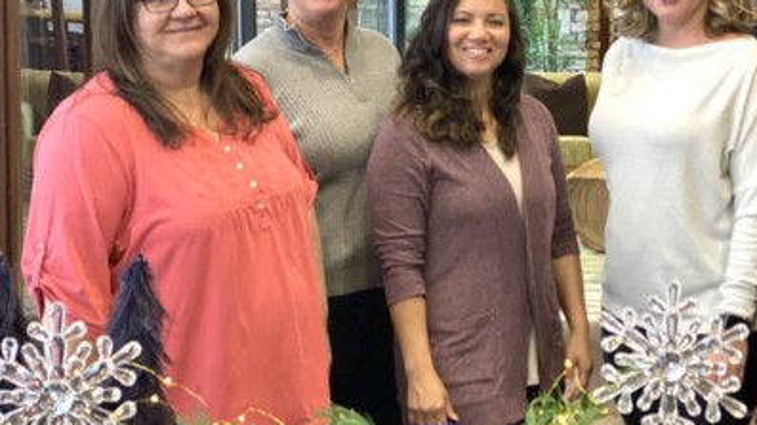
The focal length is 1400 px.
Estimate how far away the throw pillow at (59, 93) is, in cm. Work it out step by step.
Edges: (46, 114), (79, 83)
Actual size ≈ 17.1 cm
Size in the image = √((79 − 46)² + (114 − 83)²) = 45 px
Distance = focal length × actual size ÷ size in the image = 1400 × 17.1 ÷ 45 = 532.0 cm
